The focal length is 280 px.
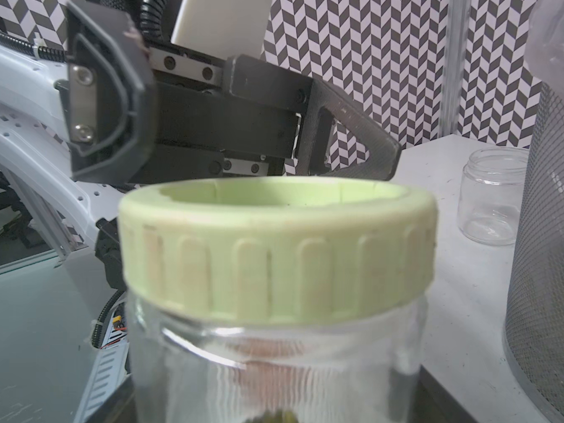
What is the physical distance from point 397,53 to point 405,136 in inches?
7.54

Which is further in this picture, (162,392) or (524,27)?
(524,27)

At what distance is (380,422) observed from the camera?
65 millimetres

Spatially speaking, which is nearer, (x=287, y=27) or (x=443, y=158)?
(x=287, y=27)

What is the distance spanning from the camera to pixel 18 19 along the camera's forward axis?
16.67 inches

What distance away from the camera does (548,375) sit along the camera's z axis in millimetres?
231

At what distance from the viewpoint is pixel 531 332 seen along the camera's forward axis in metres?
0.242

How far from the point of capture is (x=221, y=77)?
0.148m

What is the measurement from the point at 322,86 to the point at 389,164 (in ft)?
0.196

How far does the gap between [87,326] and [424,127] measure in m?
0.849

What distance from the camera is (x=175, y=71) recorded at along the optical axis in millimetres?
137

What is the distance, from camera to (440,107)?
785 millimetres

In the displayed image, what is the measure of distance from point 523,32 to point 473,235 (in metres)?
0.430

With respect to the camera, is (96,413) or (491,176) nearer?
(96,413)

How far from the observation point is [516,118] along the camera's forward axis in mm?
651

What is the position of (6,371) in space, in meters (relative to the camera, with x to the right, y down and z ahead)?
(-0.367, 0.199, 0.329)

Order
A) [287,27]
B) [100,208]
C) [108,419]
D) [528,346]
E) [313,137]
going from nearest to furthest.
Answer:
[108,419], [313,137], [528,346], [100,208], [287,27]

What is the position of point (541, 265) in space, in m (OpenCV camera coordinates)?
(0.177, 0.035, 0.220)

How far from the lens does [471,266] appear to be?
392 mm

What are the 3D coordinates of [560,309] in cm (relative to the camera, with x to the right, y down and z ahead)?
(17.9, 5.9, 20.7)

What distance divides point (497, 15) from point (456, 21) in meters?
0.084

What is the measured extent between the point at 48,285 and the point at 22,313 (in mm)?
60

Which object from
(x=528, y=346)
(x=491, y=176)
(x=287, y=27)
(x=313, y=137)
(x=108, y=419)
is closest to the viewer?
(x=108, y=419)
